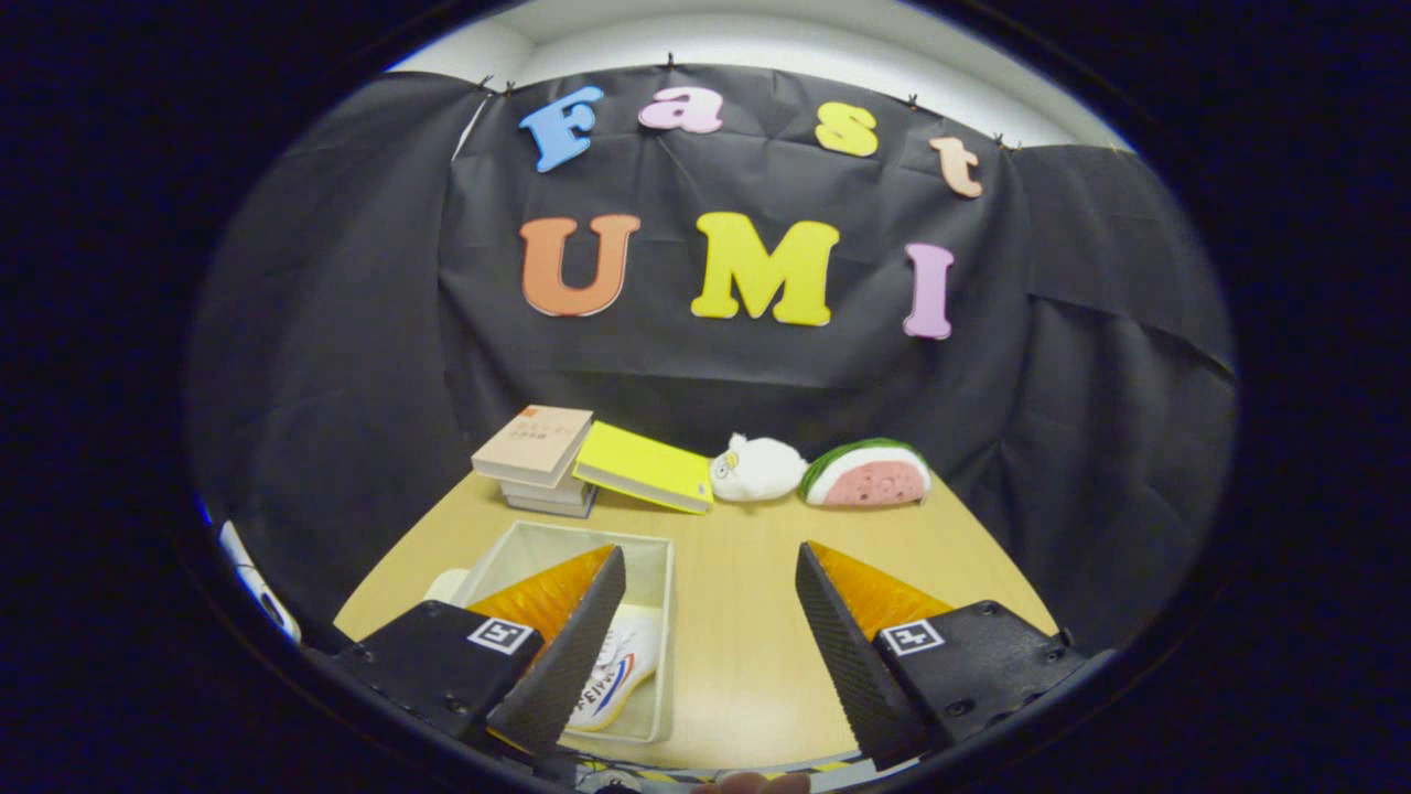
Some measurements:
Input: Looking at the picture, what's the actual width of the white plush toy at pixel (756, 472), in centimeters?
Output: Looks like 18.0cm.
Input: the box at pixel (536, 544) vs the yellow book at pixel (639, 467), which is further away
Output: The yellow book, I'd say.
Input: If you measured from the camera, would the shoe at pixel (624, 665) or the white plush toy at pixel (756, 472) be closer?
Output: The shoe is closer.
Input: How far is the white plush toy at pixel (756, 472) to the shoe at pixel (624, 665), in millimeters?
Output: Around 455mm, point to point.
